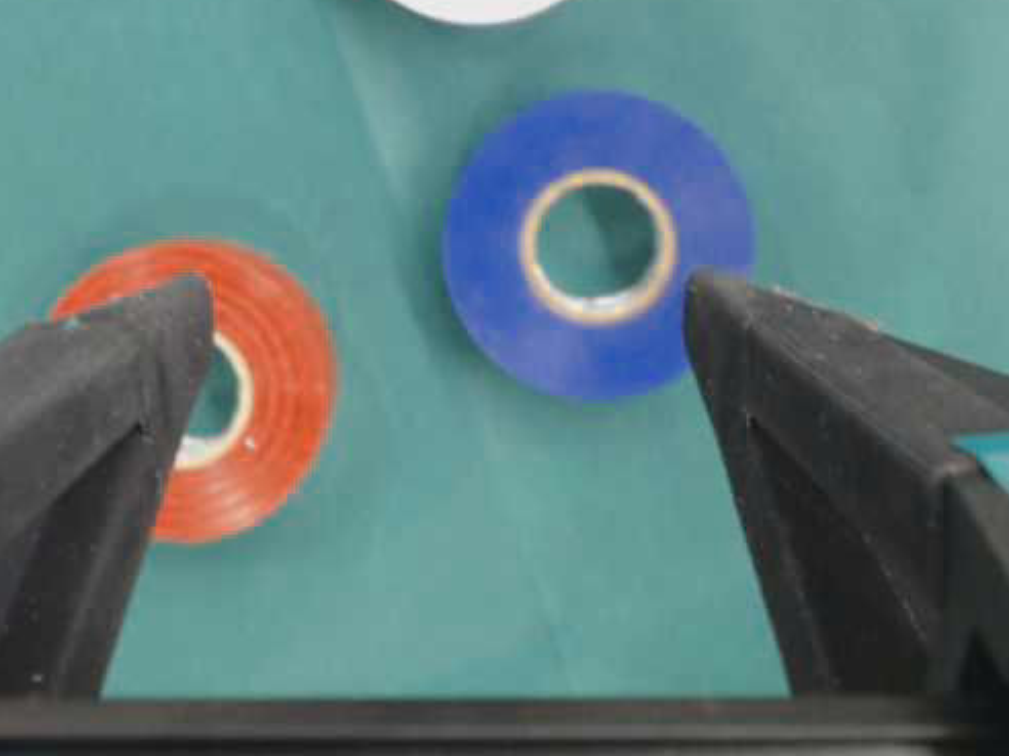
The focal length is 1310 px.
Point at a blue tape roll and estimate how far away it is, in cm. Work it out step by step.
Position in the image: (608, 347)
Opposite edges: (509, 371), (674, 116)
Span in the image = sqrt((674 - 509)^2 + (371 - 116)^2) = 304 px
Actual span ≈ 7.2 cm
Distance = focal length * actual span / span in the image = 1310 * 7.2 / 304 = 31.0 cm
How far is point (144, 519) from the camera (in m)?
0.144
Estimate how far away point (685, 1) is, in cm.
32.2
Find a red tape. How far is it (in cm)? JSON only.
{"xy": [267, 314], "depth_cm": 31.6}
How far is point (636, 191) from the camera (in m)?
0.311
